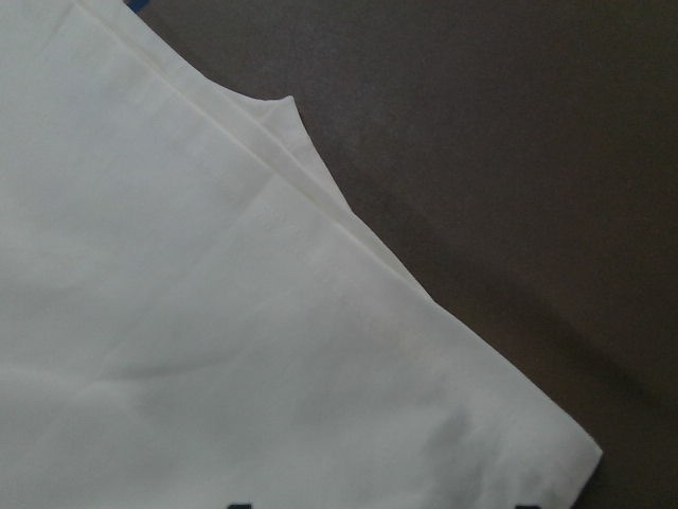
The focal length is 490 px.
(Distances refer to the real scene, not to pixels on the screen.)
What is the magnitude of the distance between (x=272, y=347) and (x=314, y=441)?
0.123ft

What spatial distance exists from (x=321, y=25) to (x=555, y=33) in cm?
10.3

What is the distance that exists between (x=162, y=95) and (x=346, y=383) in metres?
0.160

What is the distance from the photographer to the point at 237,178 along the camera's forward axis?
0.695ft

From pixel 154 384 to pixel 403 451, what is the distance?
0.329ft

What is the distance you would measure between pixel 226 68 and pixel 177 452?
0.565ft

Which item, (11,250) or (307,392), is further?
(11,250)

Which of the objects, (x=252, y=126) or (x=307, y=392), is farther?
(x=252, y=126)

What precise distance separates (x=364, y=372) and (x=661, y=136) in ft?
0.456

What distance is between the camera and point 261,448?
0.178 metres

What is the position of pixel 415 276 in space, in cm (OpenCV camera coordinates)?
(2.8, 0.9, 18.5)

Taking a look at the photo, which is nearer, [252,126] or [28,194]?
[252,126]

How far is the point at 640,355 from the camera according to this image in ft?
0.524

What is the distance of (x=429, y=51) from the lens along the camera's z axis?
0.698 feet

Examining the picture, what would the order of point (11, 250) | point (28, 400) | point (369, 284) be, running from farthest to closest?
point (11, 250), point (28, 400), point (369, 284)

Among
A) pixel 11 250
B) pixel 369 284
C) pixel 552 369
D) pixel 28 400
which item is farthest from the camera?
pixel 11 250

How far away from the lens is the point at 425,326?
175 millimetres

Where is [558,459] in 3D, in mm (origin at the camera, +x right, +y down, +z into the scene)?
(69, 65, 154)

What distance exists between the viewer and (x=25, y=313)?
0.218m

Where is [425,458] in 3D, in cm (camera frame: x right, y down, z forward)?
(2.8, 6.9, 16.4)

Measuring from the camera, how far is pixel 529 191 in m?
0.184

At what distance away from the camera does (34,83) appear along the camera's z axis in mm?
259

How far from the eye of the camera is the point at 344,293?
18.7 centimetres
